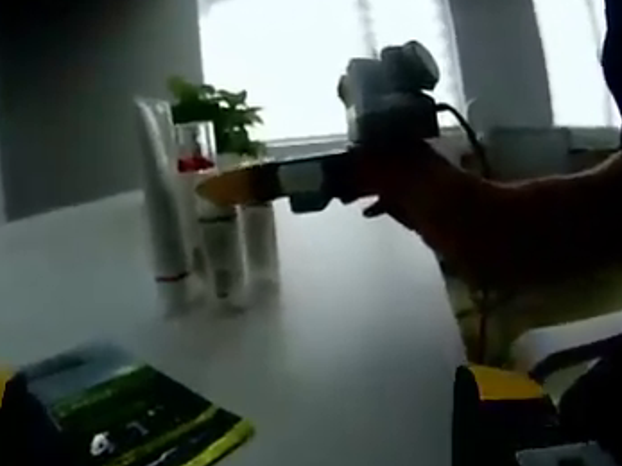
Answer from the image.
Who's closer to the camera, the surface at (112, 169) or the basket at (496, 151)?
Not found
depth from camera for the white table at (361, 377)
In feet, please. Just the number.
0.7
Find the real distance, not the image one, between the surface at (45, 140) and the flat green sachet at (126, 441). In feet, please. Just the number.
10.3
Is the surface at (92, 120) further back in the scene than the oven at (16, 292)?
Not found
Please tell me the depth of the surface at (409, 25) as seen from the camera. In feet, please. Just the number.
6.9
Camera-to-surface at (316, 42) range (feet)? Just the number.
7.3
